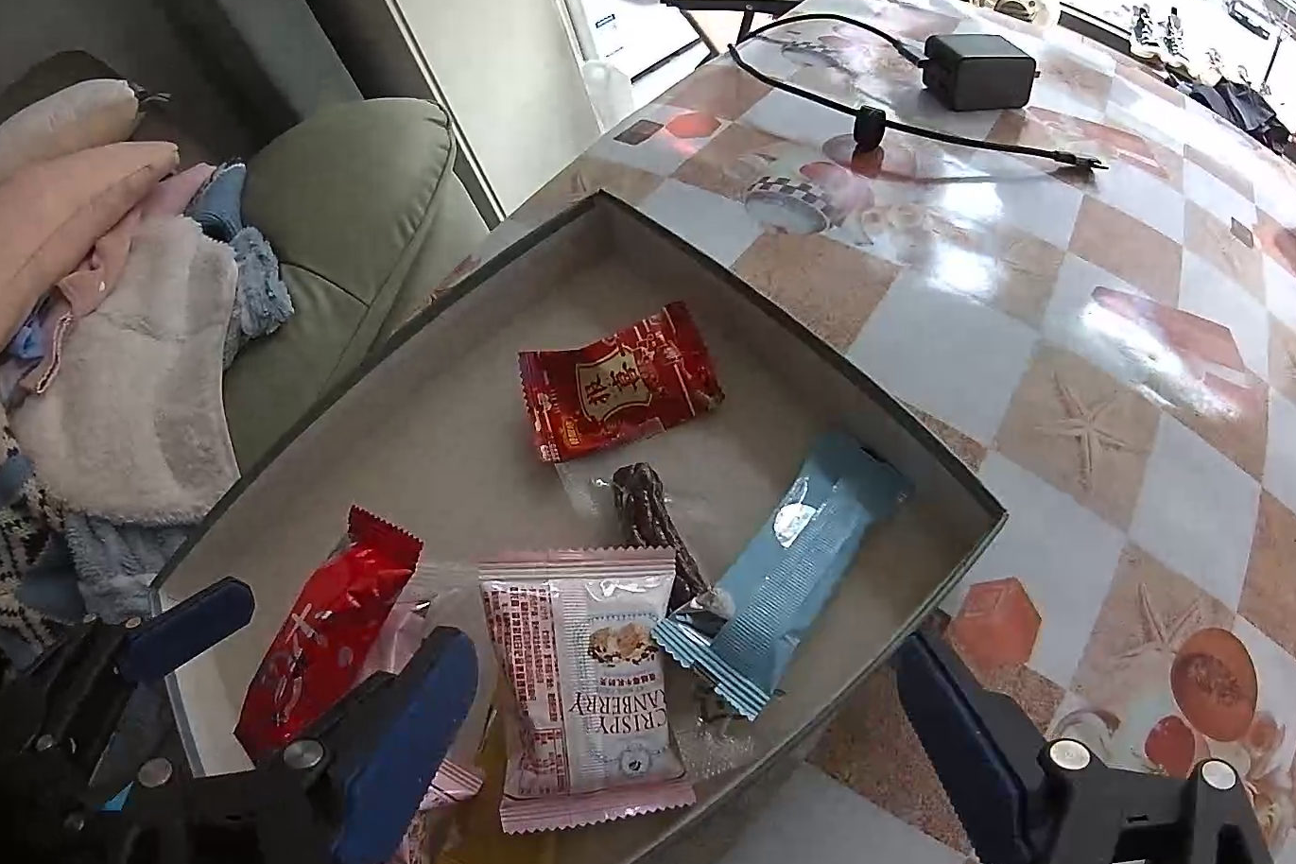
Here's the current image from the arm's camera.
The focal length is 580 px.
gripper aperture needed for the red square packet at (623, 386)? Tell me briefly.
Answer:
The red square packet at (623, 386): about 3.9 centimeters.
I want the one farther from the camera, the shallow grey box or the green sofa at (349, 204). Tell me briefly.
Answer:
The green sofa is farther.
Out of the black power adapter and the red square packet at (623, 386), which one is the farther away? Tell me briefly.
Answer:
Looks like the black power adapter.
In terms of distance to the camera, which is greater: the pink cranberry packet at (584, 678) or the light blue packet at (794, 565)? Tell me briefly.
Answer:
The light blue packet.
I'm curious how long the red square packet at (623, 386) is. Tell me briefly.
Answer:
That's around 7.0 centimeters.
